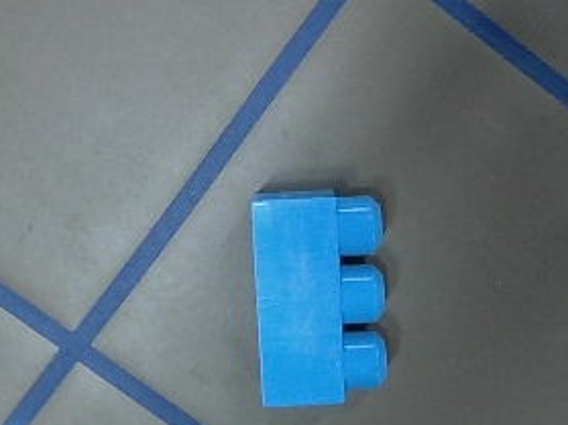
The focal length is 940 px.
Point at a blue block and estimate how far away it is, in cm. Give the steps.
Location: (312, 293)
Edge pixels: (316, 191), (322, 403)
Size in the image = sqrt((322 - 316)^2 + (403 - 191)^2) = 212 px
True size ≈ 9.6 cm
Depth = focal length * true size / size in the image = 940 * 9.6 / 212 = 42.6 cm
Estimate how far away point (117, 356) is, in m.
0.454
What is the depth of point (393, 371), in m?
0.458
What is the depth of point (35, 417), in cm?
45.7
